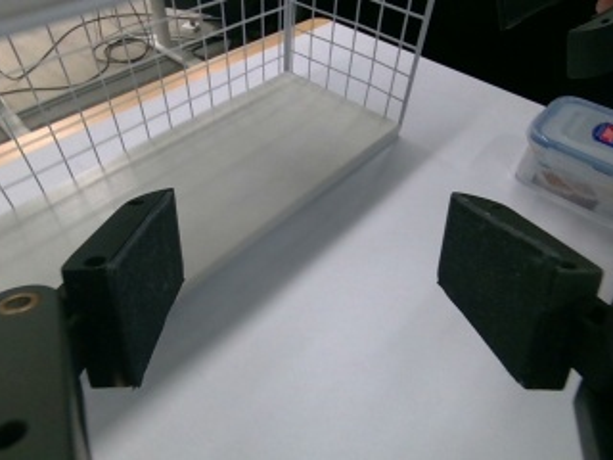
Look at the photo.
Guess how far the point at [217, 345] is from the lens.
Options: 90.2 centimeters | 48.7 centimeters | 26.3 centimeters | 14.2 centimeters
26.3 centimeters
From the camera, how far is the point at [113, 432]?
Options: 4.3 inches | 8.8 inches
8.8 inches
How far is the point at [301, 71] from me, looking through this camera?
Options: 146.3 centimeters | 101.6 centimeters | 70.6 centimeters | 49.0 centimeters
49.0 centimeters
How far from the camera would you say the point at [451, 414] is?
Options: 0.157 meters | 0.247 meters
0.247 meters
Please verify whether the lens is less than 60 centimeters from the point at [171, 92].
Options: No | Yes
Yes
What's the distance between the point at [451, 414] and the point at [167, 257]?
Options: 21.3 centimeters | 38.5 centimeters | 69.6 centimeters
21.3 centimeters
